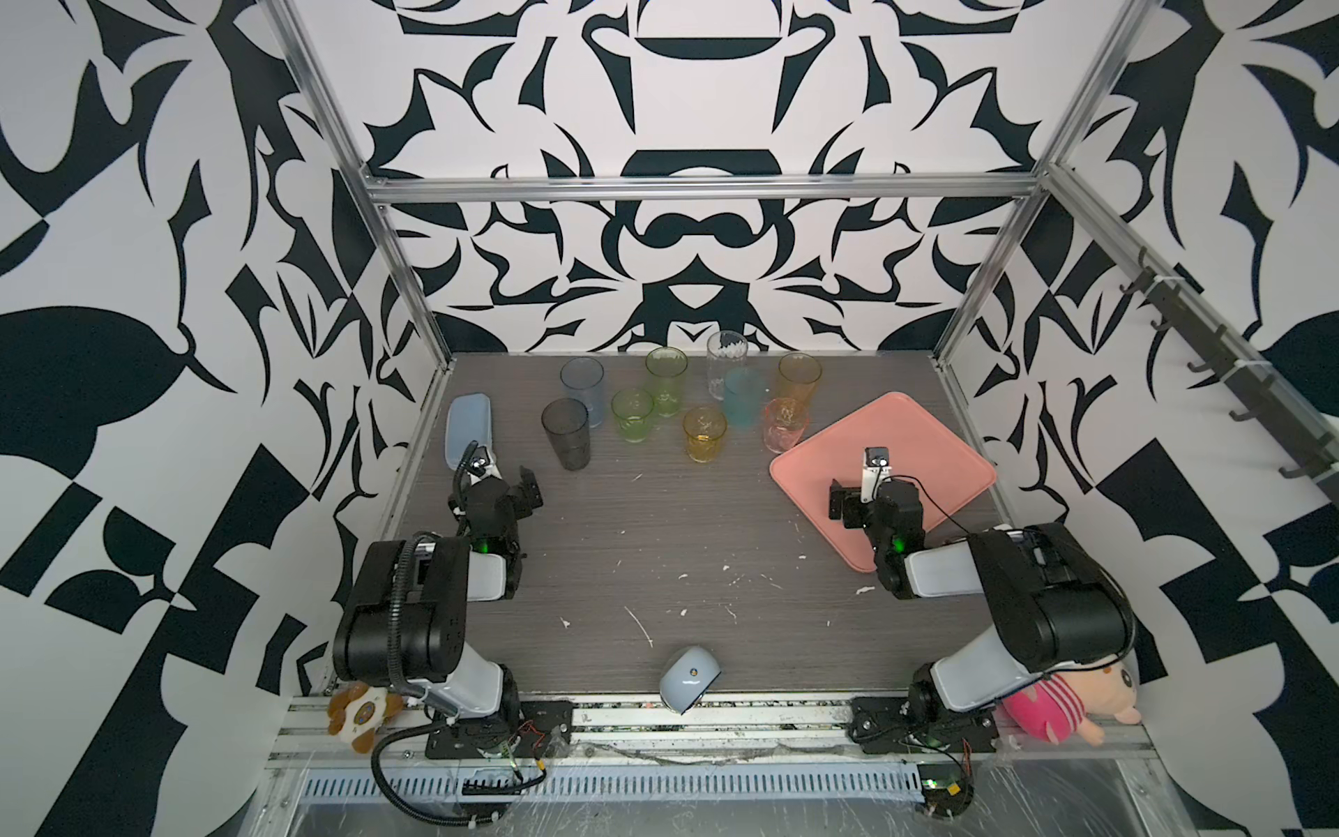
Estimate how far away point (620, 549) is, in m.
0.948
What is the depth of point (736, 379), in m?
1.080
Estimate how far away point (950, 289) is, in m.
1.160
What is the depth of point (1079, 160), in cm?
89.6
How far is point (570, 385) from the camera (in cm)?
100.5
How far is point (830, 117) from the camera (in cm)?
88.3
